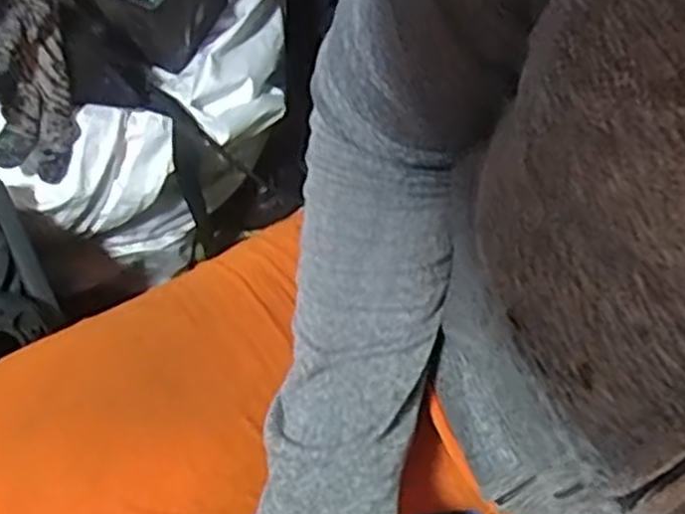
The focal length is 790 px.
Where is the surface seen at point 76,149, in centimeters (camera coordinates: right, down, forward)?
(-23.4, -9.4, 67.2)

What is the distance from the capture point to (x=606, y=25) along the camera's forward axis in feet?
0.659

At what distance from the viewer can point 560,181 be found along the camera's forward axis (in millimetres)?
228

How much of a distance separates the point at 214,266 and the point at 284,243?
0.047 meters

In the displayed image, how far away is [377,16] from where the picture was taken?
12.69 inches

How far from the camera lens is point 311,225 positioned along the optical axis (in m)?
0.394

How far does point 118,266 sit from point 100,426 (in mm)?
452

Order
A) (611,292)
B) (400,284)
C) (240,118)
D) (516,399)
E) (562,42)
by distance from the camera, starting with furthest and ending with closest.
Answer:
(240,118)
(400,284)
(516,399)
(611,292)
(562,42)

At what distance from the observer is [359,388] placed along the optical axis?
38.8 cm

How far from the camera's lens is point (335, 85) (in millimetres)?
374

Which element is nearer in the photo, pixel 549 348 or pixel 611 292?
pixel 611 292

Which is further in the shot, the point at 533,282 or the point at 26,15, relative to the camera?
the point at 26,15

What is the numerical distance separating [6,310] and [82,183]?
0.548 feet

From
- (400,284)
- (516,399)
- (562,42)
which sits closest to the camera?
(562,42)

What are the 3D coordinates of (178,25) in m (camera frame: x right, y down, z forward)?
(-0.151, -0.212, 0.719)

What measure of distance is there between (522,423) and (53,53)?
19.51 inches

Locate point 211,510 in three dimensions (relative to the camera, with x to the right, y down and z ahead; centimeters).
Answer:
(-7.2, 14.0, 42.0)

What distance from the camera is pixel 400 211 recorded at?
387 mm

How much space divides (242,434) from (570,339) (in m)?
0.215

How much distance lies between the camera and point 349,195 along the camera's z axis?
38.4 cm

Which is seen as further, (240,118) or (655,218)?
(240,118)

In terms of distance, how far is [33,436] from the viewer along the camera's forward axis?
0.371 metres

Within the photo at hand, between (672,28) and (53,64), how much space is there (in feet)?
1.846
